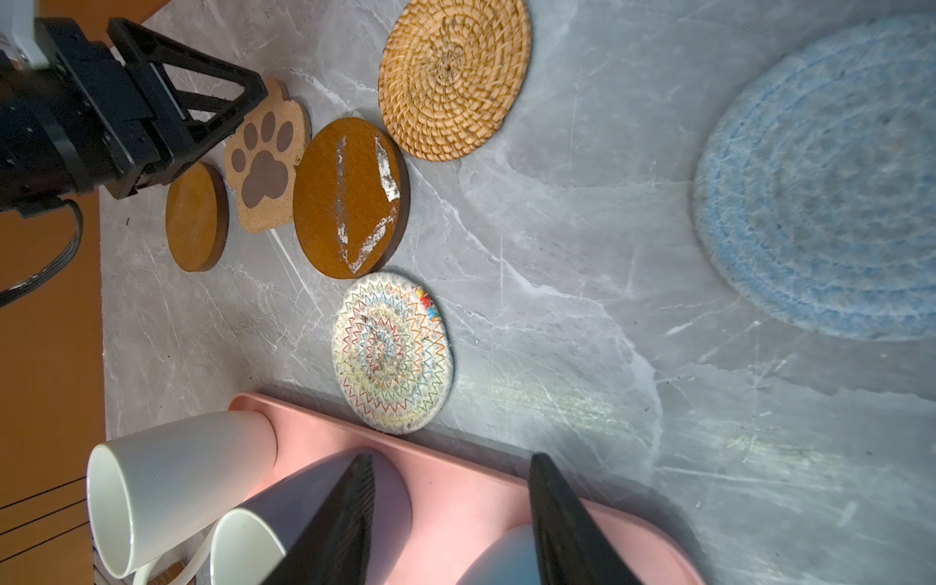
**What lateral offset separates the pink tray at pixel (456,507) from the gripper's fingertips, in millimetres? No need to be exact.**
right by 1 millimeter

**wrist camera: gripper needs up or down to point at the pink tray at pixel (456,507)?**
down

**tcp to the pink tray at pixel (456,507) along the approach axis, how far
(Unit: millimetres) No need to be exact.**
66 millimeters

